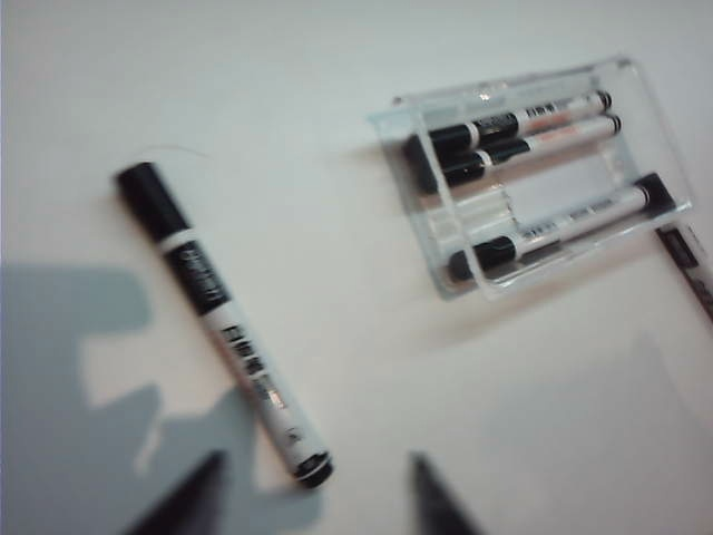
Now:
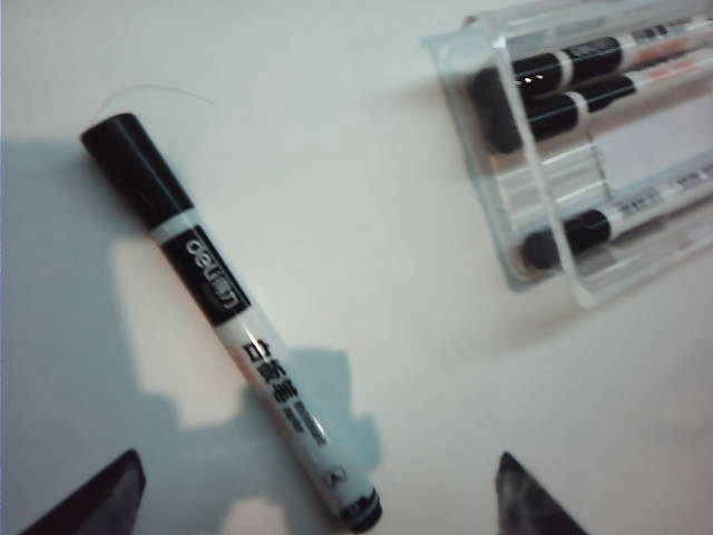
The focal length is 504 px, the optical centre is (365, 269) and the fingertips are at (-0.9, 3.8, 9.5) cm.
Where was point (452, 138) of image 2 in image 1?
[392, 185]
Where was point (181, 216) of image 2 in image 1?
[181, 234]
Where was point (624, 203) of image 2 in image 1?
[526, 231]
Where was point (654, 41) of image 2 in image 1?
[542, 115]
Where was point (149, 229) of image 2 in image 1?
[156, 242]
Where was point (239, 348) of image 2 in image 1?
[218, 332]
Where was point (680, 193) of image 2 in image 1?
[572, 224]
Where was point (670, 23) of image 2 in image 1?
[555, 102]
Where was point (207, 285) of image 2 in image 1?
[196, 283]
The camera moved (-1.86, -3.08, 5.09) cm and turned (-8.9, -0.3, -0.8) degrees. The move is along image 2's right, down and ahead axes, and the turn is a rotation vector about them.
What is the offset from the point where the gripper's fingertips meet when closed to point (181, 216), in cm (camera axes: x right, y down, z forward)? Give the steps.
In image 1: (181, 234)
Lens distortion: small
Corrected for the turn = (181, 234) rotated by (8.9, 0.3, 0.8) degrees = (181, 151)
Shift in y = 151 - 216 = -65 px
Pixels from centre = 151 - 269 = -118 px
Depth = (focal length × move down - pixels from centre × move ahead) / shift = (504 × (-3.08) - (-118) × 5.09) / (-65) = (-1552.32 - (-600.62)) / (-65) = -951.7 / (-65) = 14.6 cm
Right of the camera = (x - centre x) × depth / focal length = (181 - 365) × 14.6 / 504 = -5.3 cm
Down from the camera = (y - centre y) × depth / focal length = (216 - 269) × 14.6 / 504 = -1.5 cm
From the fingertips = (right, down, depth) - fingertips = (-5.3, -1.5, 14.6) - (-0.9, 3.8, 9.5) = (-4.4, -5.3, 5.1) cm
If I closed now, would that point be between the fingertips? no
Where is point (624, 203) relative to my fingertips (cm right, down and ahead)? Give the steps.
In image 1: (526, 231)
Lens distortion: small
Corrected for the turn = (526, 231) rotated by (8.9, 0.3, 0.8) degrees = (534, 153)
Shift in x = 534 - 624 = -90 px
Pixels from centre = 534 - 365 = 169 px
Depth = (focal length × move right - pixels from centre × move ahead) / shift = (504 × (-1.86) - 169 × 5.09) / (-90) = (-937.44 - 860.21) / (-90) = -1797.65 / (-90) = 20.0 cm
Right of the camera = (x - centre x) × depth / focal length = (624 - 365) × 20.0 / 504 = 10.3 cm
Down from the camera = (y - centre y) × depth / focal length = (203 - 269) × 20.0 / 504 = -2.6 cm
From the fingertips = (right, down, depth) - fingertips = (10.3, -2.6, 20.0) - (-0.9, 3.8, 9.5) = (11.2, -6.4, 10.5) cm
If I closed now, would that point be between the fingertips? no
